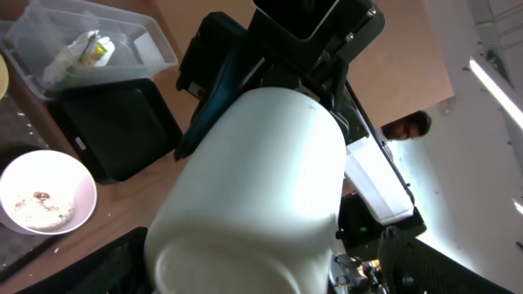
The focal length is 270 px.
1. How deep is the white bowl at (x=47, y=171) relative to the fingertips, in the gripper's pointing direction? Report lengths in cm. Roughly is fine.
27 centimeters.
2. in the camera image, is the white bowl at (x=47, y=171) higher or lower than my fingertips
Higher.
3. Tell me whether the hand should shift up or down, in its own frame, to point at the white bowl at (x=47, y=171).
Down.
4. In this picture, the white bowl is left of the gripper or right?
Left.
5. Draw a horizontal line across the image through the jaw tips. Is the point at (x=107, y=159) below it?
No.
